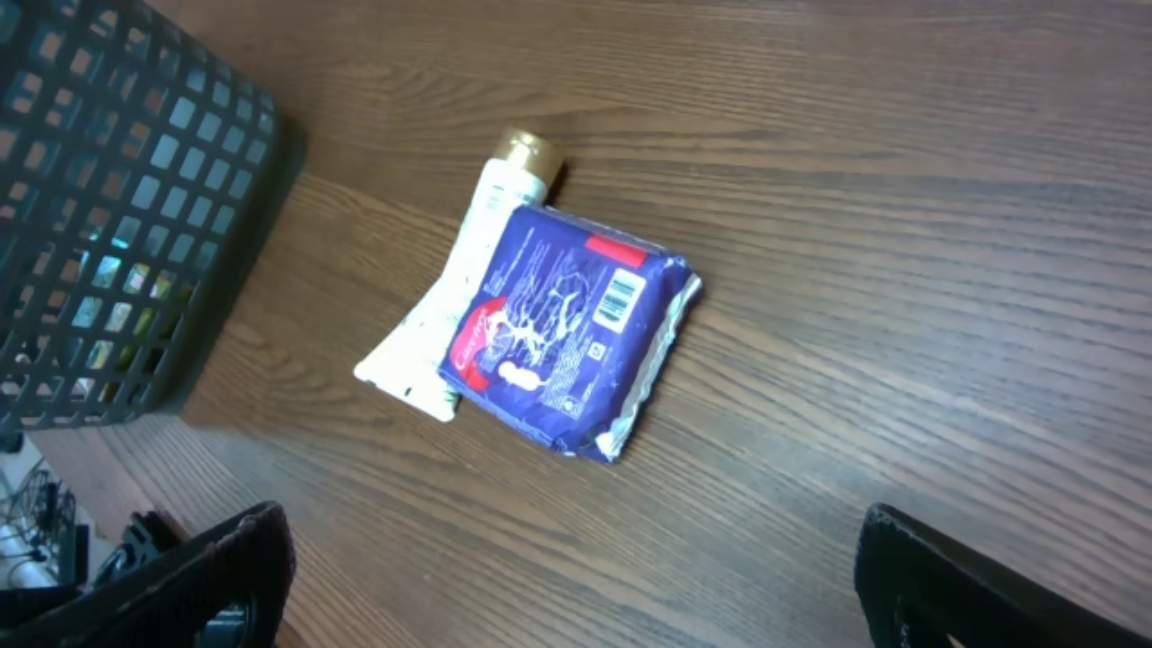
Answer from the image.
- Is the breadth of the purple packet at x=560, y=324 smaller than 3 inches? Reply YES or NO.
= NO
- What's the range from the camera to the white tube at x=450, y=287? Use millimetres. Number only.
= 416
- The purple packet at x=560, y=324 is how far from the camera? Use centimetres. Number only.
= 33.8
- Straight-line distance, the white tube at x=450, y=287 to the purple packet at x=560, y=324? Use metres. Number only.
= 0.114
